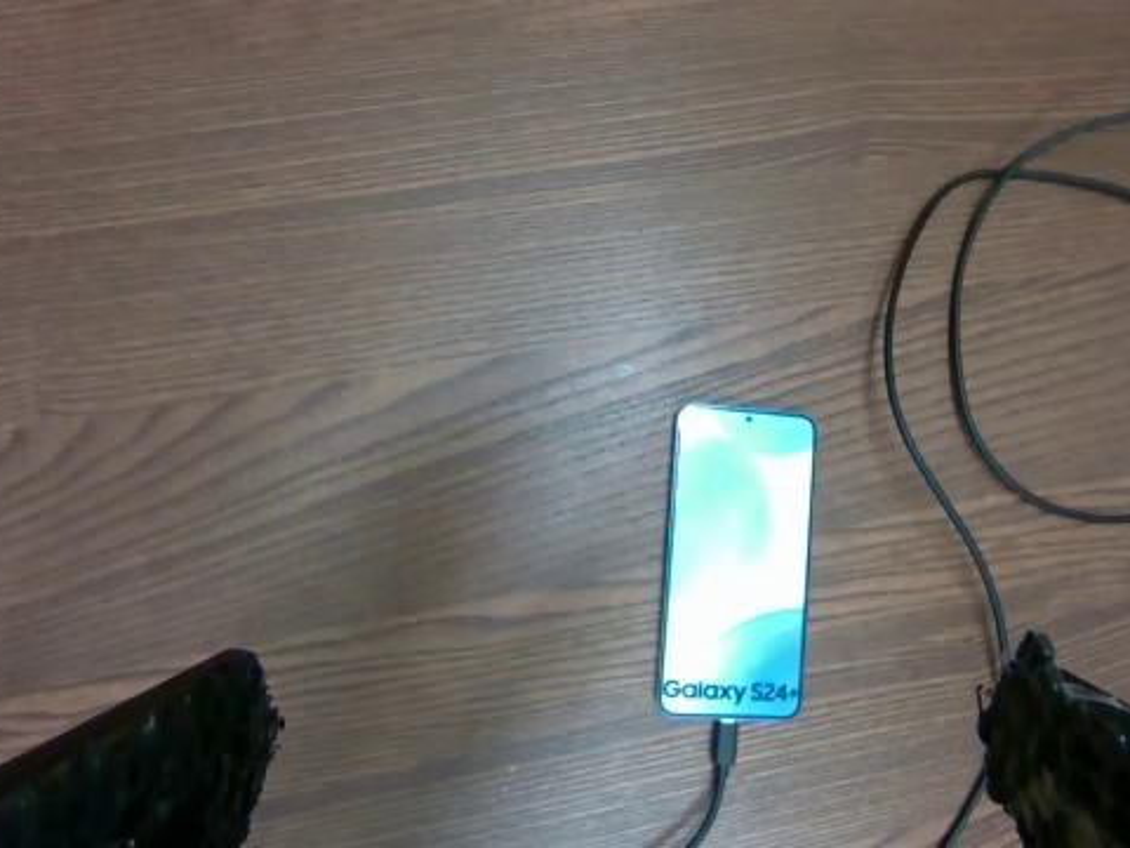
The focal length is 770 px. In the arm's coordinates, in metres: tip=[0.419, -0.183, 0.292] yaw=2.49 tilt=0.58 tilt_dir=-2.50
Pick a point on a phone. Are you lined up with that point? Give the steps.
Phone: at (733, 625)
Spot straight below the gripper: (538, 549)
Gap right in the picture: about 0.098 m
Gap up in the picture: about -0.038 m
Picture right, in the arm's axes = (cos(yaw), sin(yaw)) = (cos(2.49), sin(2.49)) = (-0.795, 0.606)
Picture up, in the arm's axes = (-sin(yaw), cos(yaw)) = (-0.606, -0.795)
Move = gap right * picture right + gap up * picture up = 0.098 * (-0.795, 0.606) + (-0.038) * (-0.606, -0.795) = (-0.055, 0.090) m
Target = tip + move = (0.419, -0.183) + (-0.055, 0.090) = (0.364, -0.093) m
Distance to move = sqrt((-0.055)^2 + 0.090^2) = 0.105 m
Lined up (within 0.02 m)? 0.105 >= 0.02, so no
